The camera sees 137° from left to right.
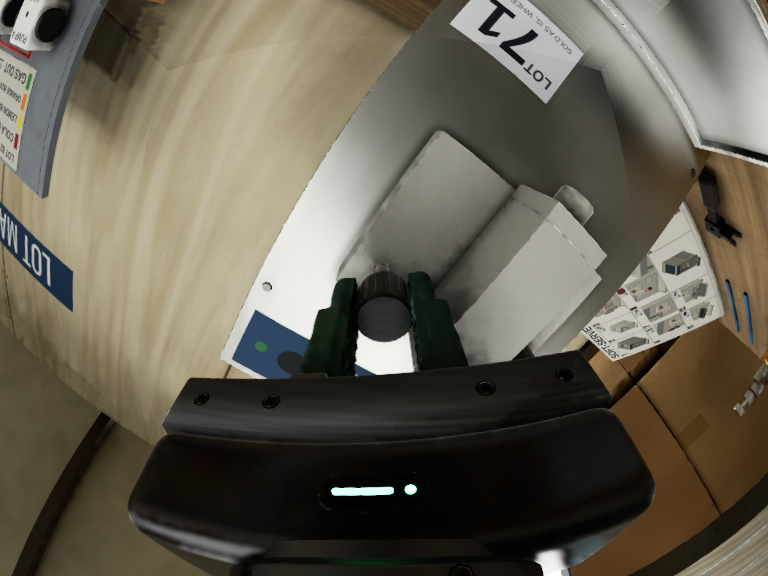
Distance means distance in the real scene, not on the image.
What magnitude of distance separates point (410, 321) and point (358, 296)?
0.027 metres

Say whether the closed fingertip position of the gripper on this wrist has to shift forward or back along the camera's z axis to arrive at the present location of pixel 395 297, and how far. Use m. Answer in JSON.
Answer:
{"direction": "back", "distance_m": 0.027}

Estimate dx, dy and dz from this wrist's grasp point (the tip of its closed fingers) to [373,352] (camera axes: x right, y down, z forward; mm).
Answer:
(-8, 47, 76)

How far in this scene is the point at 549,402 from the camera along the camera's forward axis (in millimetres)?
61

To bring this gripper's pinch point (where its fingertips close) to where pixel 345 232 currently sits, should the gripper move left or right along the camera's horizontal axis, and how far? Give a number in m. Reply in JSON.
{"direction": "left", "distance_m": 0.024}

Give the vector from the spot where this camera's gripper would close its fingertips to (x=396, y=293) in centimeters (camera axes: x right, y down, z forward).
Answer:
(0.6, 0.0, -2.4)

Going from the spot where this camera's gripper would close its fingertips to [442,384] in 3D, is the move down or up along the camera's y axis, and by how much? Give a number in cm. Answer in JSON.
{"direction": "down", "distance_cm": 2.0}

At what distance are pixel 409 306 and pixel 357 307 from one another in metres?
0.023

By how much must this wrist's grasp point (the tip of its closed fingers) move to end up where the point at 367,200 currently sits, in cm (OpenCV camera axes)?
(-1.0, -5.4, 2.3)

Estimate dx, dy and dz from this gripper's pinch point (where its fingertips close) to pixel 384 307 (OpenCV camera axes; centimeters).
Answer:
(0.0, 0.6, -2.5)

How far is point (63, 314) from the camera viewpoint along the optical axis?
0.793 meters

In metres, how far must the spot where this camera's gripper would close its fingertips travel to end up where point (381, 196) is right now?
0.061

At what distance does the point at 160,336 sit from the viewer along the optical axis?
0.825 m

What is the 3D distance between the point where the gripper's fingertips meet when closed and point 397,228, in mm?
37

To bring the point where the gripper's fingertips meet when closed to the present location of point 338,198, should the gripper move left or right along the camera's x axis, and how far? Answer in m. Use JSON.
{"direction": "left", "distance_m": 0.027}

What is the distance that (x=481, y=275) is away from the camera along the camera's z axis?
15.3 cm

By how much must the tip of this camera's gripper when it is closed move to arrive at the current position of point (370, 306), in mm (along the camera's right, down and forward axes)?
(-6, 6, -25)

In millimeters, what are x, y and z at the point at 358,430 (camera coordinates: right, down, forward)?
(-5, 29, 62)

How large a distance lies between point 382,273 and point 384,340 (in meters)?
0.032

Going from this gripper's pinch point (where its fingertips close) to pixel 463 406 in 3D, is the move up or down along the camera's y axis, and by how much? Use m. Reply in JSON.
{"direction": "down", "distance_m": 0.023}
